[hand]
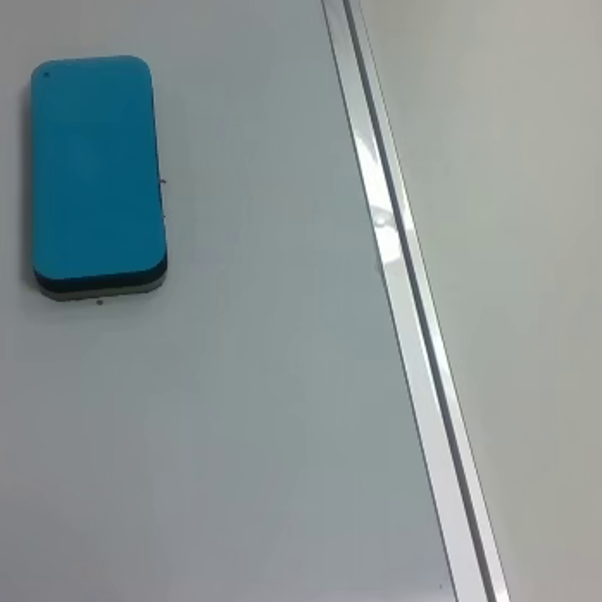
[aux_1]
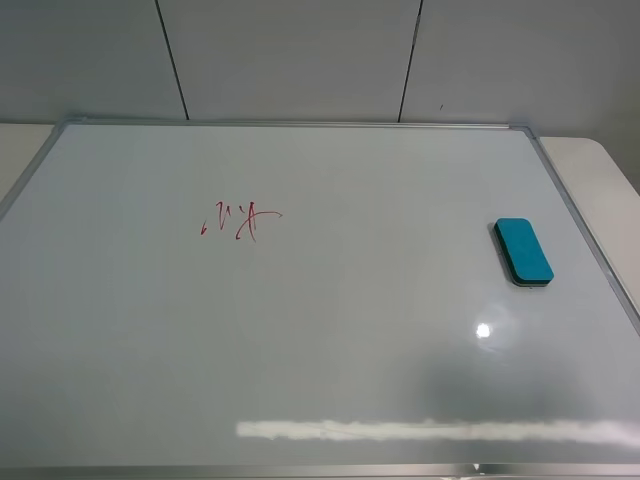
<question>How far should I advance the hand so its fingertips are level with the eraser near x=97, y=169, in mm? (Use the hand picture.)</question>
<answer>about 306 millimeters</answer>
